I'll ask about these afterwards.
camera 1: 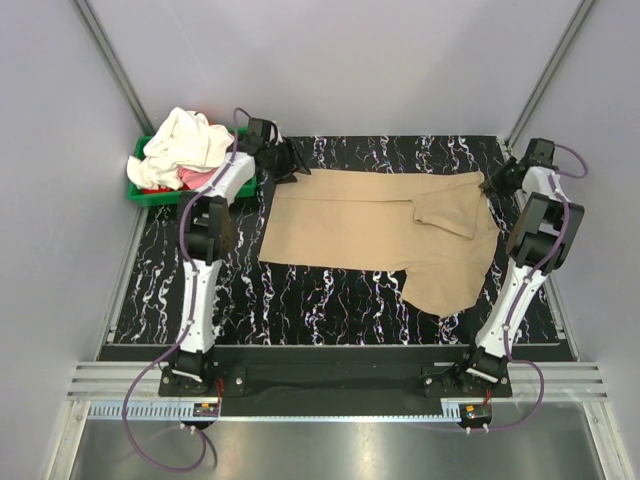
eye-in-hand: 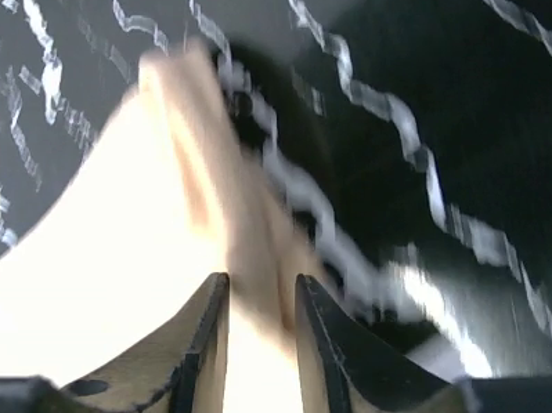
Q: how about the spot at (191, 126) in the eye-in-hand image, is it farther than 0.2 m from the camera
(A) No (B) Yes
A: (A)
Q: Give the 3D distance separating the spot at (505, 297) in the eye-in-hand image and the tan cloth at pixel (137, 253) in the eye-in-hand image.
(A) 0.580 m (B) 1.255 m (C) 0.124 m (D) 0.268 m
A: (C)
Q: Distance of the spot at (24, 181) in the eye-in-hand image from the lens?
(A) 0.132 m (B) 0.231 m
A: (B)
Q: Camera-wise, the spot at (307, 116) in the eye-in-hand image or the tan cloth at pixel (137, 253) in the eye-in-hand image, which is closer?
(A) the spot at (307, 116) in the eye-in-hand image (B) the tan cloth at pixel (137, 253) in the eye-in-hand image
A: (A)
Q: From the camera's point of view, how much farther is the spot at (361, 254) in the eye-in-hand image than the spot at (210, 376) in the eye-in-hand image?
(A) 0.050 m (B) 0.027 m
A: (A)
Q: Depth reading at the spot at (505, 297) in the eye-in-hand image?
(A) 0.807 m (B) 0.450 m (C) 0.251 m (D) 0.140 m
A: (D)
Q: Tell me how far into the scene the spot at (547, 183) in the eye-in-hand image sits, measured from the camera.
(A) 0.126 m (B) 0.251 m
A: (A)
